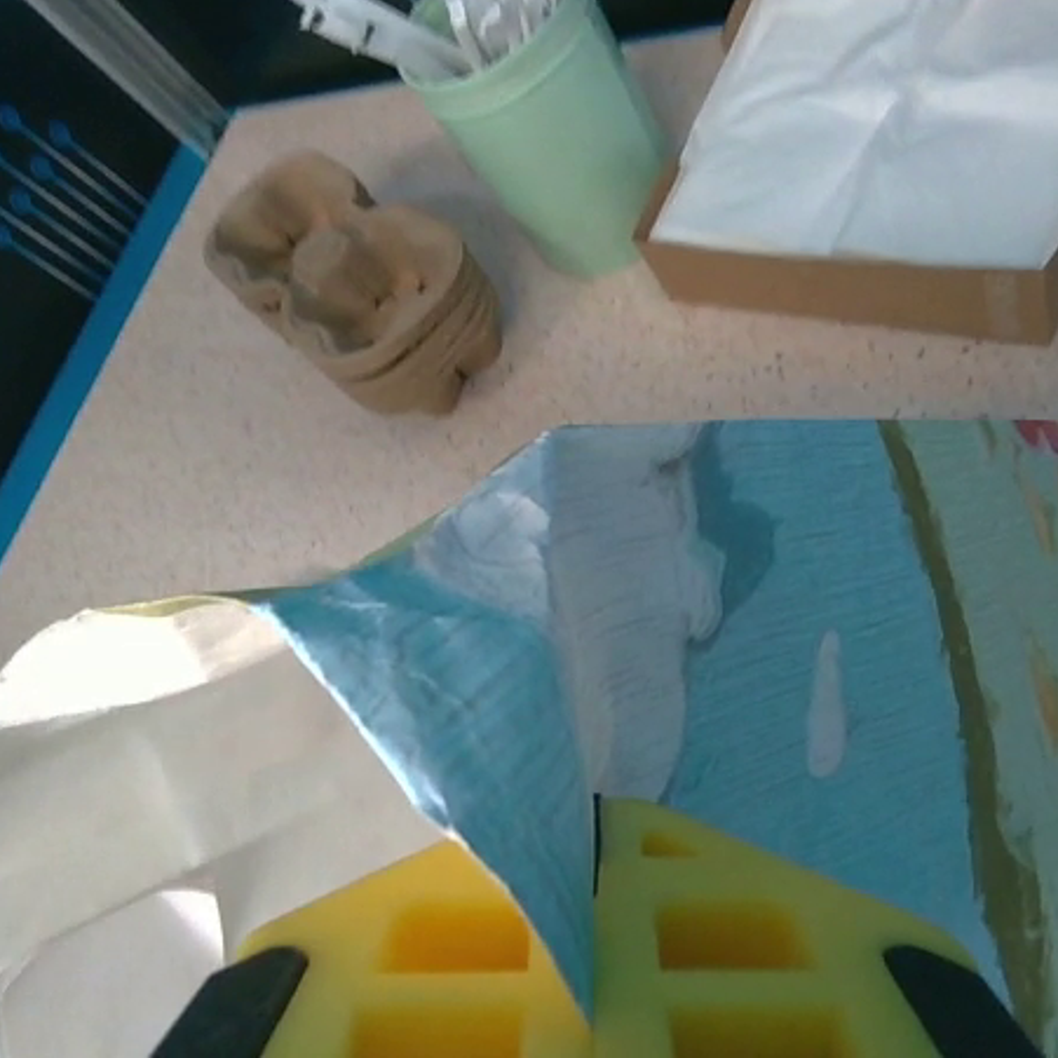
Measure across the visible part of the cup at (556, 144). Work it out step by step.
Real span ~ 9.7 cm
Edges: (490, 187), (640, 91)
Apparent span = sqrt((640 - 490)**2 + (187 - 91)**2) = 178 px
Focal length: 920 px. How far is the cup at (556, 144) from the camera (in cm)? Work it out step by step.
Depth = focal length * real span / apparent span = 920 * 9.7 / 178 = 50.1 cm
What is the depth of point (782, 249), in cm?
44.8
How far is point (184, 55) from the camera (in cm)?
85.4
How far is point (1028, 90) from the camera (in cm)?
42.8
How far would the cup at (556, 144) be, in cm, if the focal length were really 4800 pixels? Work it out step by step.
Depth = focal length * real span / apparent span = 4800 * 9.7 / 178 = 261.6 cm
